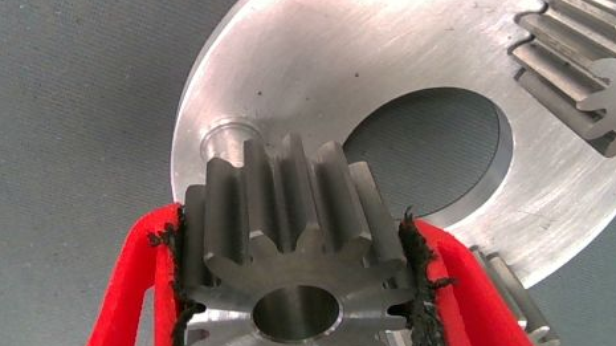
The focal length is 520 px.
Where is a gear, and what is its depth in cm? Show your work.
Pixel: (294, 267)
Endpoints: (182, 269), (402, 251)
Size in the image = sqrt((402 - 182)**2 + (269 - 251)**2) = 221 px
Physical size ~ 3.5 cm
Depth = focal length * physical size / size in the image = 520 * 3.5 / 221 = 8.2 cm
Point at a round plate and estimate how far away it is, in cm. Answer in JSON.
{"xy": [400, 4], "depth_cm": 11.9}
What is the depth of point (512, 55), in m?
0.12
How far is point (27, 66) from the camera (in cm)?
12.6
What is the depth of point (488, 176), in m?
0.16
